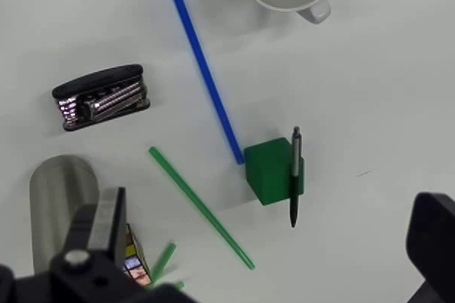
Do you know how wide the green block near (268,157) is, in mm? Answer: 49 millimetres
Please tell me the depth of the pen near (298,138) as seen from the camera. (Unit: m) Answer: 0.525 metres
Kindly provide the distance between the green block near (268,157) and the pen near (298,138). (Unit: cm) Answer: 5.4 centimetres
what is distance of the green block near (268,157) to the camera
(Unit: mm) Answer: 571 millimetres
